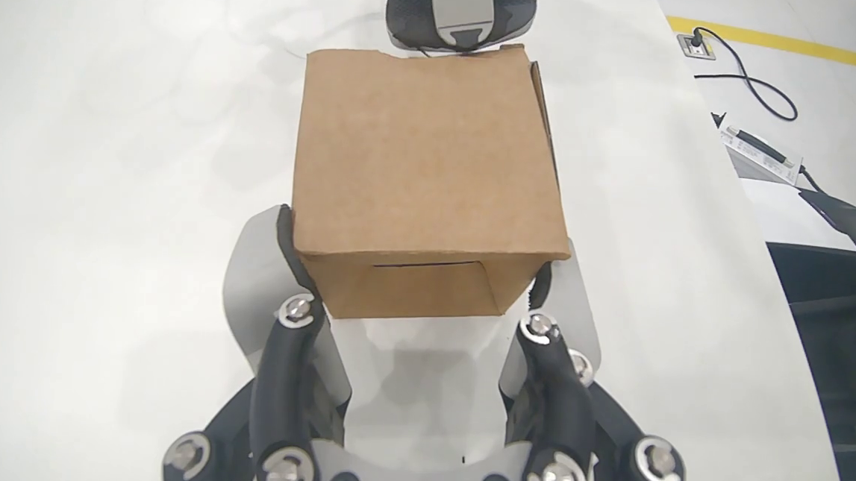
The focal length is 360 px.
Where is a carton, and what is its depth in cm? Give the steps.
Pixel: (425, 168)
Edge pixels: (293, 185), (558, 179)
Apparent size = sqrt((558 - 293)^2 + (185 - 179)^2) = 265 px
True size: about 8.3 cm
Depth = focal length * true size / apparent size = 360 * 8.3 / 265 = 11.3 cm
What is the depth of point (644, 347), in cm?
17.0
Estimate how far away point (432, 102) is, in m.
0.125
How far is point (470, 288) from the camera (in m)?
0.127
